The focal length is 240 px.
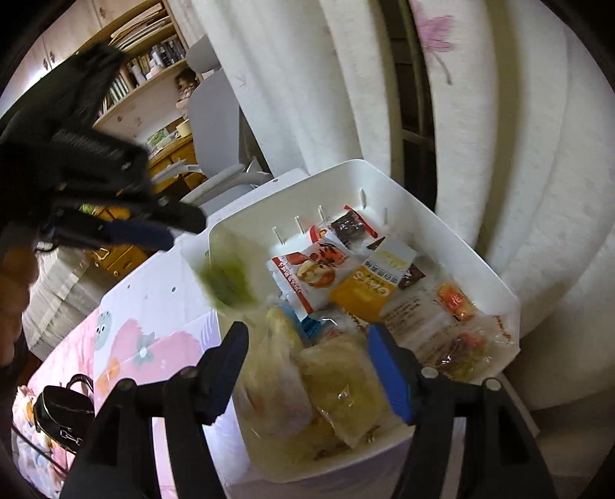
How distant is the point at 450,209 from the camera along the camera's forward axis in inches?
6.10

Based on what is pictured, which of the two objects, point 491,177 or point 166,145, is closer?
point 491,177

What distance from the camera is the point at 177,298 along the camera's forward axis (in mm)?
363

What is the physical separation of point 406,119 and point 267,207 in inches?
11.96

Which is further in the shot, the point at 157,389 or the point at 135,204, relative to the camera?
the point at 135,204

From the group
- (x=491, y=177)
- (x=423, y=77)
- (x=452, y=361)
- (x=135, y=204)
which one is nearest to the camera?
(x=135, y=204)

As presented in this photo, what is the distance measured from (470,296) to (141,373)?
46.6 cm

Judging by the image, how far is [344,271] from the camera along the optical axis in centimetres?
24.9

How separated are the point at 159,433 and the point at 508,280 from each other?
444mm

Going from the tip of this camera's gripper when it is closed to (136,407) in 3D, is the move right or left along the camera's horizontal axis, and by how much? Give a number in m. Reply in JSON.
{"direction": "left", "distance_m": 0.058}

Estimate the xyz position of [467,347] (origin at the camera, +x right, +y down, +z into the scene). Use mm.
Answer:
(135, 71, 158)

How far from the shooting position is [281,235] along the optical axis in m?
0.345

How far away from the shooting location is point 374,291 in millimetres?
208

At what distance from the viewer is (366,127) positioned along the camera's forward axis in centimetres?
22.0

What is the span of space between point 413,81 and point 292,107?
21.0 centimetres

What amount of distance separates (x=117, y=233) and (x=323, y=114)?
278mm

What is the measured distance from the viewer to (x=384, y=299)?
0.203m

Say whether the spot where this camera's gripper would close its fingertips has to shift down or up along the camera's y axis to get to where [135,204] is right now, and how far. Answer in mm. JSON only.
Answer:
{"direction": "up", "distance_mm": 67}

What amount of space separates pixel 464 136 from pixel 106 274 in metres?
1.829

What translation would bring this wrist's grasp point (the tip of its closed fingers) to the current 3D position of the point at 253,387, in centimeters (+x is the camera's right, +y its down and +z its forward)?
(-4.8, 6.9, 4.8)

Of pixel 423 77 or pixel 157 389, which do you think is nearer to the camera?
pixel 157 389

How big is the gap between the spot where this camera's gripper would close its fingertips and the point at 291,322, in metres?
0.086

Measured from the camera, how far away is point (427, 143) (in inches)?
14.00

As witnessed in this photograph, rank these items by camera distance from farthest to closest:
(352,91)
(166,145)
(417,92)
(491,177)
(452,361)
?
(166,145) → (417,92) → (352,91) → (452,361) → (491,177)

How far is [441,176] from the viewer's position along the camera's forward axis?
143 millimetres

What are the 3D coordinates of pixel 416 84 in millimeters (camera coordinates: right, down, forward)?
(175, -293, 268)

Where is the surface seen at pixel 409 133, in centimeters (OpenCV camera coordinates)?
(18.8, -24.5, 36.2)
